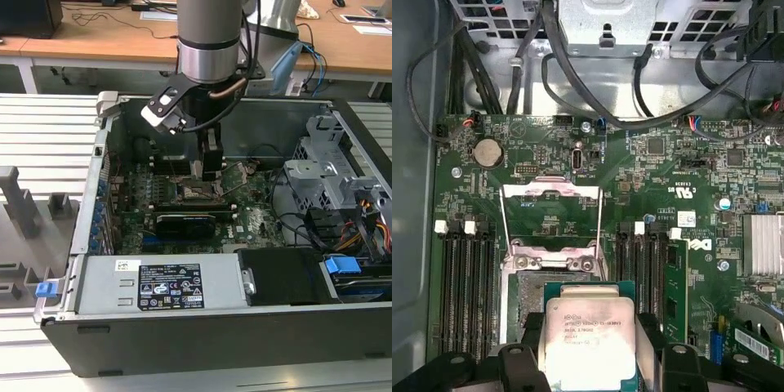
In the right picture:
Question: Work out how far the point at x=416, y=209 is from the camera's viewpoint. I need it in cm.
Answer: 21 cm.

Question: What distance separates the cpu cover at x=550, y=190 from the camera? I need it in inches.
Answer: 9 in.

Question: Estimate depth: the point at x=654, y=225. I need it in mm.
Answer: 219 mm.

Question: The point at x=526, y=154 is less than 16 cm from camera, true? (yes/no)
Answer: No.

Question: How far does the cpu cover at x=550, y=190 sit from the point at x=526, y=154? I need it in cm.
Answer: 3 cm.

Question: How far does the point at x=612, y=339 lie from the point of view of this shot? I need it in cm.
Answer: 15 cm.

